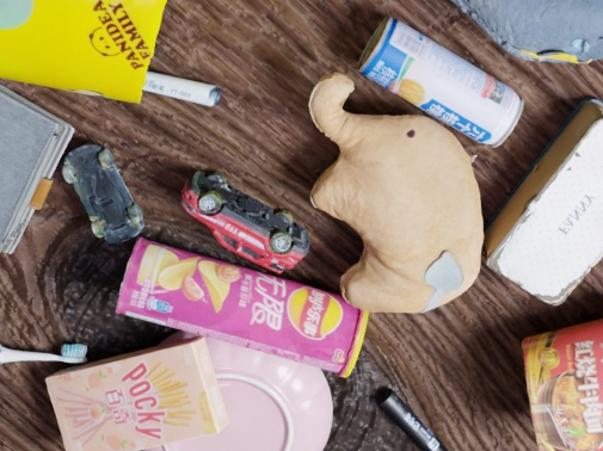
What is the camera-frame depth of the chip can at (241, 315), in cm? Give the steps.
Edges: (123, 275), (362, 344)
Physical size parallel to the image plane ≈ 21.8 cm
Apparent size = √((362 - 123)² + (344 - 275)²) = 249 px
Focal length ≈ 1100 px
Distance from the camera = focal length · physical size / apparent size = 1100 · 21.8 / 249 = 96.3 cm
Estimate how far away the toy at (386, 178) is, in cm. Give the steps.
Edges: (350, 78), (352, 304)
Physical size parallel to the image plane ≈ 19.1 cm
Apparent size = √((352 - 350)² + (304 - 78)²) = 226 px
Distance from the camera = focal length · physical size / apparent size = 1100 · 19.1 / 226 = 93.0 cm
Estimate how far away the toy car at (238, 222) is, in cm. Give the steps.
Edges: (183, 187), (306, 255)
Physical size parallel to the image plane ≈ 12.1 cm
Apparent size = √((306 - 183)² + (255 - 187)²) = 141 px
Distance from the camera = focal length · physical size / apparent size = 1100 · 12.1 / 141 = 94.4 cm
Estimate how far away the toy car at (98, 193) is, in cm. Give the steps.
Edges: (77, 146), (127, 241)
Physical size parallel to the image plane ≈ 9.2 cm
Apparent size = √((127 - 77)² + (241 - 146)²) = 107 px
Distance from the camera = focal length · physical size / apparent size = 1100 · 9.2 / 107 = 94.6 cm
